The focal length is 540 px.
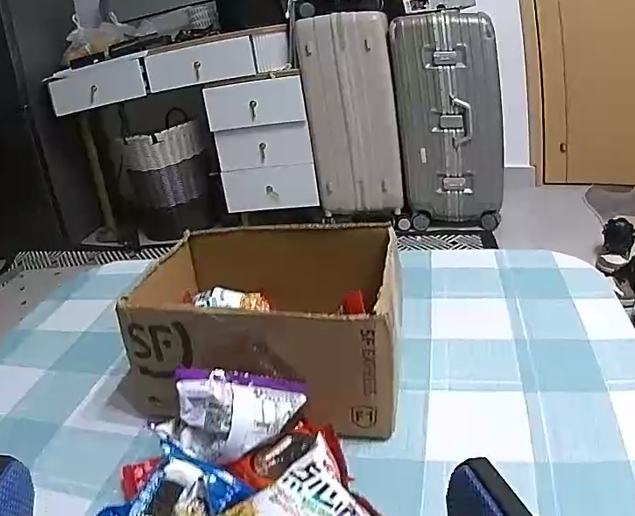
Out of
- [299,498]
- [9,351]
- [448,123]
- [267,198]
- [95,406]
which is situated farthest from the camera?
[267,198]

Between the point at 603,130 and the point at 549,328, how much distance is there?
2015mm

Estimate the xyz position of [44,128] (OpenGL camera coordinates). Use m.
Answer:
(-1.045, 0.535, -1.875)

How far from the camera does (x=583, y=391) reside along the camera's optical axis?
385 mm

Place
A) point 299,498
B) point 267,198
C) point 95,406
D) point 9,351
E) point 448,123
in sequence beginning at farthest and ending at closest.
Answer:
1. point 267,198
2. point 448,123
3. point 9,351
4. point 95,406
5. point 299,498

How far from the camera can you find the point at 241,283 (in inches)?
19.98

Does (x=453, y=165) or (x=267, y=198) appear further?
(x=267, y=198)

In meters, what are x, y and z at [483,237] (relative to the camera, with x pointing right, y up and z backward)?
(0.560, 0.075, -1.754)

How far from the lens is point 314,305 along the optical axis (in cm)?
50.2

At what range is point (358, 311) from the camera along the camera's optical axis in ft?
1.245

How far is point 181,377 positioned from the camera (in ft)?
1.070

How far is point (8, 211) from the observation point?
2.041m

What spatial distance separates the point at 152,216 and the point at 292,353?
5.890 feet

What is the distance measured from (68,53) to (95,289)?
168.0 centimetres

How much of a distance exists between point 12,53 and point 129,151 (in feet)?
2.036

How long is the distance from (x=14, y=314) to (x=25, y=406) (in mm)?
1412

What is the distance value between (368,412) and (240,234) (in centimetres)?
21.0

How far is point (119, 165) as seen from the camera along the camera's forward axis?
2089 mm

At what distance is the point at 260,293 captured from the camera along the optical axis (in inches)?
19.92

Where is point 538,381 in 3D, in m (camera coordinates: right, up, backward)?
(0.182, -0.095, -0.405)

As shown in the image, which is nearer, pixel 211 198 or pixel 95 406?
pixel 95 406

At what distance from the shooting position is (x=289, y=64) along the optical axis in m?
1.750

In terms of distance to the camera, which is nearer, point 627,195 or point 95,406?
point 95,406
